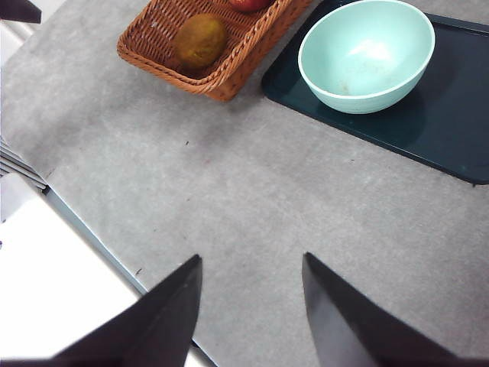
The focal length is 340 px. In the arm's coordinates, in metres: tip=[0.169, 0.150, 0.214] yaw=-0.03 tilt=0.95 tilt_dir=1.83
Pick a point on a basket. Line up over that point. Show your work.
Basket: at (221, 80)
Spot straight below the gripper: (337, 332)
Error right in the picture ≈ -0.080 m
Error up in the picture ≈ 0.239 m
Picture right, in the arm's axes = (cos(yaw), sin(yaw)) = (cos(-0.03), sin(-0.03)) = (1.000, -0.030)
Picture up, in the arm's axes = (-sin(yaw), cos(yaw)) = (0.030, 1.000)
Move = error right × picture right + error up × picture up = -0.080 × (1.000, -0.030) + 0.239 × (0.030, 1.000) = (-0.073, 0.241) m
New position = tip + move = (0.169, 0.150) + (-0.073, 0.241) = (0.096, 0.391) m
Length of the move = √((-0.073)² + 0.241²) = 0.252 m
Lined up before moving (within 0.02 m)? 0.252 ≥ 0.02, so no
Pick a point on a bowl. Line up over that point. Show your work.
Bowl: at (366, 53)
Spot straight below the gripper: (337, 332)
Error right in the picture ≈ 0.066 m
Error up in the picture ≈ 0.271 m
Picture right, in the arm's axes = (cos(yaw), sin(yaw)) = (cos(-0.03), sin(-0.03)) = (1.000, -0.030)
Picture up, in the arm's axes = (-sin(yaw), cos(yaw)) = (0.030, 1.000)
Move = error right × picture right + error up × picture up = 0.066 × (1.000, -0.030) + 0.271 × (0.030, 1.000) = (0.074, 0.269) m
New position = tip + move = (0.169, 0.150) + (0.074, 0.269) = (0.243, 0.419) m
Length of the move = √(0.074² + 0.269²) = 0.279 m
Lined up before moving (within 0.02 m)? 0.279 ≥ 0.02, so no
